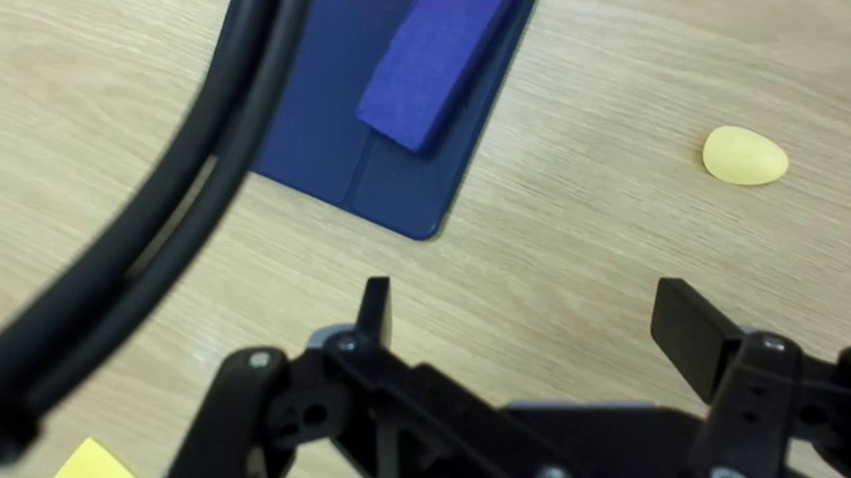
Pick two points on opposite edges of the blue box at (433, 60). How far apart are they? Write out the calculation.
True size ≈ 5.0 cm
Edges: (392, 37), (465, 78)
Size in the image = sqrt((465 - 392)^2 + (78 - 37)^2) = 84 px
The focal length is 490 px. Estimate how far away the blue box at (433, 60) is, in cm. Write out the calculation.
Depth = focal length * true size / size in the image = 490 * 5.0 / 84 = 29.2 cm
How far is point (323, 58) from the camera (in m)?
0.34
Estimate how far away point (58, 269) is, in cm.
39.2
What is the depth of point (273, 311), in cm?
37.3
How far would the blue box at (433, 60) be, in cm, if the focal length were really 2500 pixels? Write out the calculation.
Depth = focal length * true size / size in the image = 2500 * 5.0 / 84 = 148.8 cm
